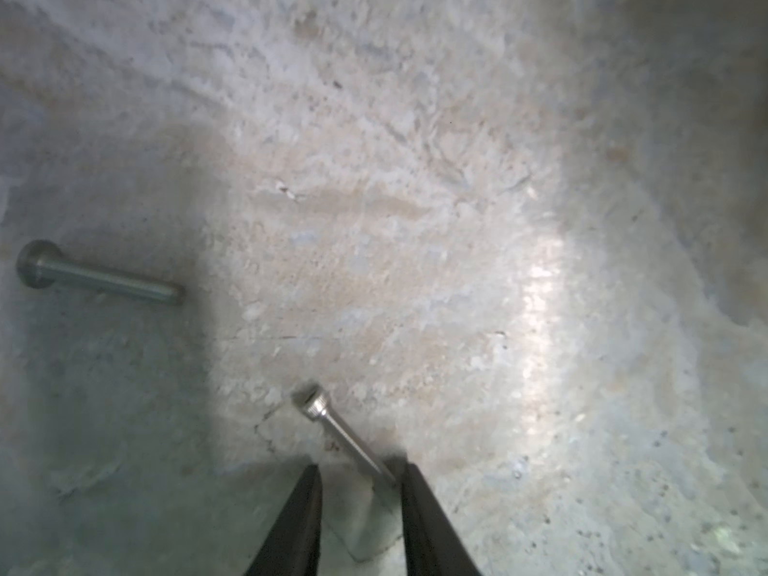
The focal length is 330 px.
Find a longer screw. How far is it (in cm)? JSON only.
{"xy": [317, 410], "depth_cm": 9.3}
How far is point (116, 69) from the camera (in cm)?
8.2
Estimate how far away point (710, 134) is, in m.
0.082
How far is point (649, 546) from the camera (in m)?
0.103
